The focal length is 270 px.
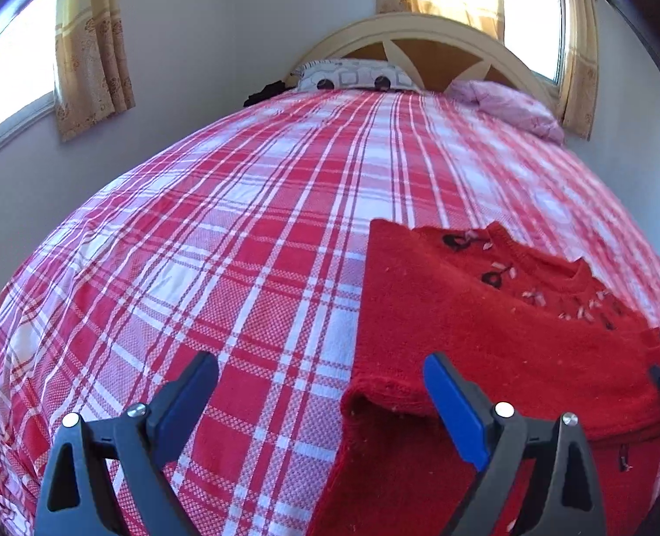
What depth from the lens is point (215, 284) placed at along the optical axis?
206mm

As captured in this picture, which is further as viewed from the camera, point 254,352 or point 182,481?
point 254,352

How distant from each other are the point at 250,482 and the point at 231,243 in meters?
0.204

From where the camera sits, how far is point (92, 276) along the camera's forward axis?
203 mm

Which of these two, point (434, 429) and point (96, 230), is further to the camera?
point (96, 230)

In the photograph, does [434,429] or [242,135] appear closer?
[434,429]

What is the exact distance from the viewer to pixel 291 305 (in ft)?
0.637

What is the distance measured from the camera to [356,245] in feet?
0.796

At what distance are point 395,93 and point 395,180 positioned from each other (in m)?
0.955

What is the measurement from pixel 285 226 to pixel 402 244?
0.400 ft

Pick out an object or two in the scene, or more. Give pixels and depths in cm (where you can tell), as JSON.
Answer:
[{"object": "cream headboard", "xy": [436, 39]}, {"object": "pink pillow", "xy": [510, 105], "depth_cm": 84.7}, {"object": "red knitted sweater", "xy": [480, 314], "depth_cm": 15.5}, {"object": "red sleeve", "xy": [392, 463], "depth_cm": 11.0}, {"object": "patterned pillow", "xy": [353, 74], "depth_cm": 99.3}, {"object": "red-and-white plaid sheet", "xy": [240, 245], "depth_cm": 24.3}]

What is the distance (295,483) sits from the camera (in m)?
0.106

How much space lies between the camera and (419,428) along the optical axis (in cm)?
12.2

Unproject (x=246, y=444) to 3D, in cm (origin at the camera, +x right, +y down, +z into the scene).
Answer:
(-4.6, 9.9, 12.1)

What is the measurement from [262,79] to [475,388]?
6.693ft

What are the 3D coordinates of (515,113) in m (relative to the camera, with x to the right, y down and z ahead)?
(0.851, -0.714, 0.846)

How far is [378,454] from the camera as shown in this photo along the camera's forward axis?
113 mm

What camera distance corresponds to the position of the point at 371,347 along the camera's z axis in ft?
0.478
